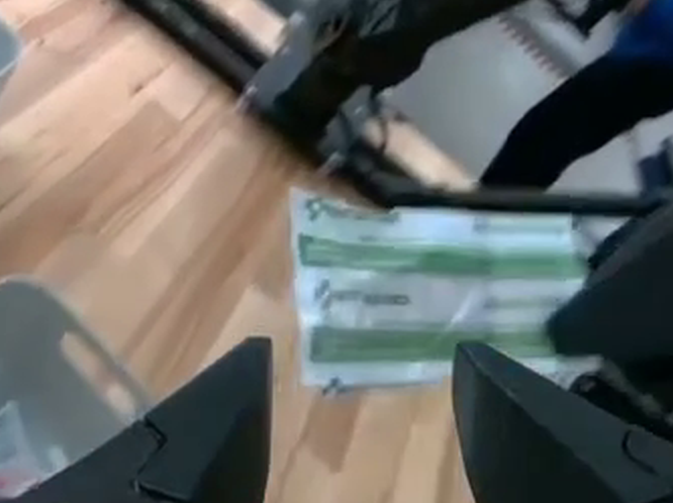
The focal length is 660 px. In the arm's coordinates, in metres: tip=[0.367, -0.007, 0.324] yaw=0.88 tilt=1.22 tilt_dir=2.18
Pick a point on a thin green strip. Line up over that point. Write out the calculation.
Thin green strip: at (536, 267)
Going straight down, the gripper lands: below the picture
Gap right in the picture ≈ 0.062 m
Gap up in the picture ≈ 0.058 m
Picture right, in the arm's axes = (cos(yaw), sin(yaw)) = (cos(0.88), sin(0.88)) = (0.637, 0.771)
Picture up, in the arm's axes = (-sin(yaw), cos(yaw)) = (-0.771, 0.637)
Move = gap right × picture right + gap up × picture up = 0.062 × (0.637, 0.771) + 0.058 × (-0.771, 0.637) = (-0.005, 0.085) m
Target = tip + move = (0.367, -0.007) + (-0.005, 0.085) = (0.362, 0.078) m
Length of the move = √((-0.005)² + 0.085²) = 0.085 m
Lined up to begin with (within 0.02 m)? 0.085 ≥ 0.02, so no
